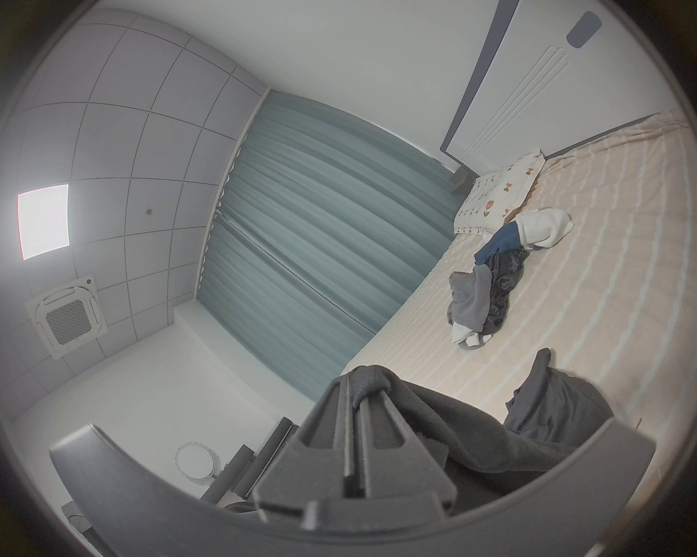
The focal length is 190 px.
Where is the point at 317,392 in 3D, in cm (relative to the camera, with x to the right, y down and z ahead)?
(-44.3, 165.9, 247.9)

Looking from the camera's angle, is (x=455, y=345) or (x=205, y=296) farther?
(x=205, y=296)

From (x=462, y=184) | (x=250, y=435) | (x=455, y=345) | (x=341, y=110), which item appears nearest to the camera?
(x=455, y=345)

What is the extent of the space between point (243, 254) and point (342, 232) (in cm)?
134.8

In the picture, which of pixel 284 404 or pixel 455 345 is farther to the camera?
pixel 284 404

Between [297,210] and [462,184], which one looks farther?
[297,210]

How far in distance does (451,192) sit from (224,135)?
244.4 centimetres

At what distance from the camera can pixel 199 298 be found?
273.4 centimetres

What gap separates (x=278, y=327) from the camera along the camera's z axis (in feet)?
7.66

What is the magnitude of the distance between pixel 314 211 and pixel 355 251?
57.7 cm

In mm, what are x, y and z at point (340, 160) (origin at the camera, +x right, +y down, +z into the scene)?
(-67, -1123, 1594)

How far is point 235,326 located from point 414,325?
2.71m

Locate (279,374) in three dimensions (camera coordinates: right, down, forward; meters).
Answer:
(-1.041, 1.453, 2.597)

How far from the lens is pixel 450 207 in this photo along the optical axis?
4.789 ft

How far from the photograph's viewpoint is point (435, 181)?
4.723ft

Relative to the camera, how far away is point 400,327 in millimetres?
1147

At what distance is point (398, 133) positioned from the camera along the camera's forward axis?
4.354 ft

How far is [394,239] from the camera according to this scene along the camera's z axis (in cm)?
166.3

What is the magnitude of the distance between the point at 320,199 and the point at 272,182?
0.64 meters

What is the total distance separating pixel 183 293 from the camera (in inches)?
96.16

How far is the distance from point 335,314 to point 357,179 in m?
1.39

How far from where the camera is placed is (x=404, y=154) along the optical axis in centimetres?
144.3

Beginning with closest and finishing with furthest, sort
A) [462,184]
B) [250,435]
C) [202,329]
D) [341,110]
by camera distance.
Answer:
[462,184] < [341,110] < [250,435] < [202,329]
